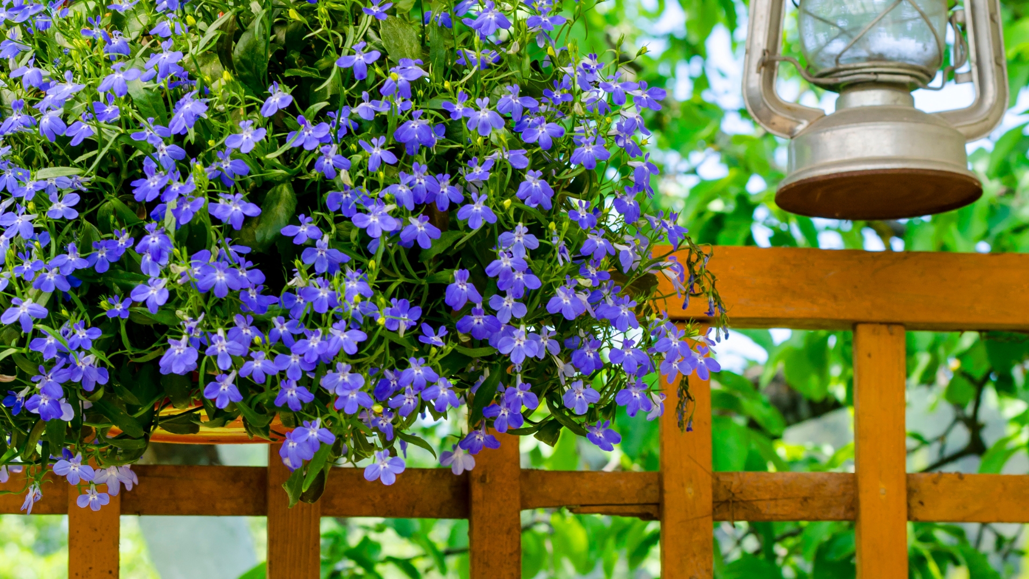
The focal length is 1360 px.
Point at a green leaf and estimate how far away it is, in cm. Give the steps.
Pixel: (252, 56)
Edge pixels: (250, 91), (258, 13)
Size in pixels = √((258 − 250)² + (91 − 13)²) = 78 px
Real size ≈ 3.5 cm
Distance = focal length × real size ÷ size in pixels = 1360 × 3.5 ÷ 78 = 61.0 cm
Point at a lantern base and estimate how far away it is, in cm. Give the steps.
Pixel: (877, 167)
Edge pixels: (788, 171), (967, 163)
Size in pixels = √((967 − 788)² + (171 − 163)²) = 179 px
Real size ≈ 9.8 cm
Distance = focal length × real size ÷ size in pixels = 1360 × 9.8 ÷ 179 = 74.5 cm
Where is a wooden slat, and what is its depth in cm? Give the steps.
Pixel: (198, 490)
Edge pixels: (124, 492), (280, 490)
Size in pixels = √((280 − 124)² + (492 − 490)²) = 156 px
Real size ≈ 9.1 cm
Distance = focal length × real size ÷ size in pixels = 1360 × 9.1 ÷ 156 = 79.3 cm
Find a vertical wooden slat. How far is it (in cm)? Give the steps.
Pixel: (685, 487)
Edge pixels: (685, 578), (694, 374)
Size in pixels = √((694 − 685)² + (578 − 374)²) = 204 px
Real size ≈ 12.3 cm
Distance = focal length × real size ÷ size in pixels = 1360 × 12.3 ÷ 204 = 82.0 cm
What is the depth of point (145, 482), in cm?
78.8
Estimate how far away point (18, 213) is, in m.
0.579
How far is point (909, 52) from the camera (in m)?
0.813
